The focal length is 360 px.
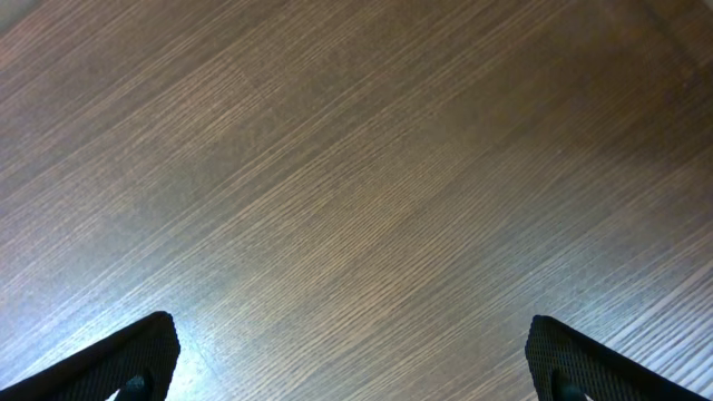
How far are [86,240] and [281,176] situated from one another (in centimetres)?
17.3

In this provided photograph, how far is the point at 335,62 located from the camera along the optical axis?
0.963 feet

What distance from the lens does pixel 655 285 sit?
275mm

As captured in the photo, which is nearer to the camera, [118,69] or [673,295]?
[673,295]

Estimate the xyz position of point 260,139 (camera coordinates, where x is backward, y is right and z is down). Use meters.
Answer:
(-0.294, -0.076, -0.048)

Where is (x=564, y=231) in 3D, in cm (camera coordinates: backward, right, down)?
(-28.0, 16.5, 2.5)

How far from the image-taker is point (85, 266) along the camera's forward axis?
0.30 metres

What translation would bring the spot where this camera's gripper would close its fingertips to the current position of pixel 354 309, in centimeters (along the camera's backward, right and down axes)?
(-19.2, 0.1, 5.2)

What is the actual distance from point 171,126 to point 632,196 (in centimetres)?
37.3

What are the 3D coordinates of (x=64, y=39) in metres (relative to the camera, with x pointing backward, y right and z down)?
(-0.305, -0.246, -0.136)

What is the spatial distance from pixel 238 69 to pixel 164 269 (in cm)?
17.5

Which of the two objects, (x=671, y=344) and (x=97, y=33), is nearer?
(x=671, y=344)

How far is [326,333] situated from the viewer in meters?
0.29

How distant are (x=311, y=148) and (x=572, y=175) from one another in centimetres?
20.7

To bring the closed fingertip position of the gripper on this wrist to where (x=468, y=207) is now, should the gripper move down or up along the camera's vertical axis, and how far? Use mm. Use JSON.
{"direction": "up", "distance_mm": 28}

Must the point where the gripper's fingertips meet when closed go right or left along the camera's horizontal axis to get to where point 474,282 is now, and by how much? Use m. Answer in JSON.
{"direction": "right", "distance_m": 0.095}

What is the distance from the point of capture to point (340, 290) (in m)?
0.29

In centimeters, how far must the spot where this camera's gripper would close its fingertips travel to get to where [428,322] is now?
20.7

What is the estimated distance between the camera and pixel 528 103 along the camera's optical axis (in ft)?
0.94

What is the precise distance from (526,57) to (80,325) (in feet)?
1.39

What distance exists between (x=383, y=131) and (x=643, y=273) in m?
0.23

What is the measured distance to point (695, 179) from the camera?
276mm

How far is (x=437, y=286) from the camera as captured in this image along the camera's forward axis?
0.28 m

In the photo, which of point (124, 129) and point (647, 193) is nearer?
point (647, 193)

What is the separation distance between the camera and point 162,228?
0.30 m
